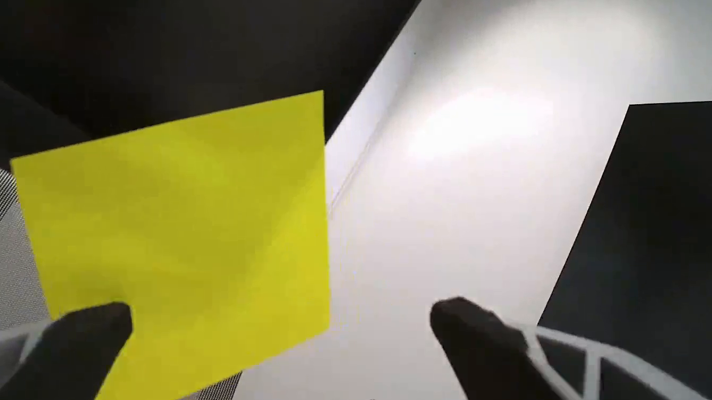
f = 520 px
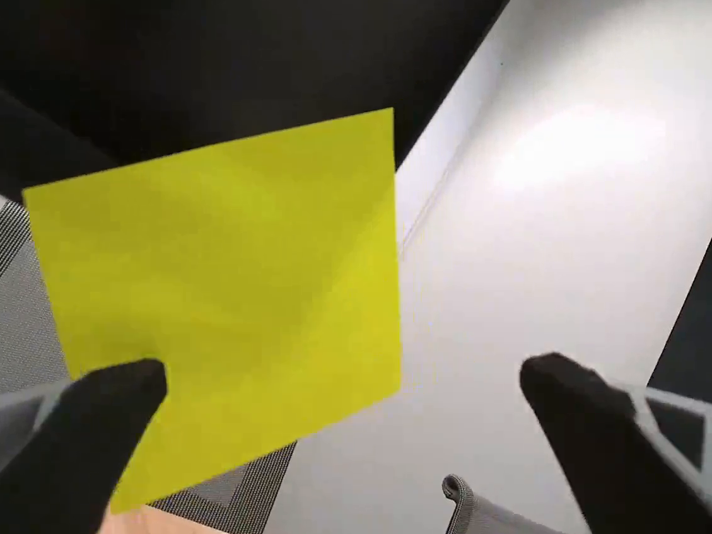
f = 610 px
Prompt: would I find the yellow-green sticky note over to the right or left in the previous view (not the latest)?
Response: left

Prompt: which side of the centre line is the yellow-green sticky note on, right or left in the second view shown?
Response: left

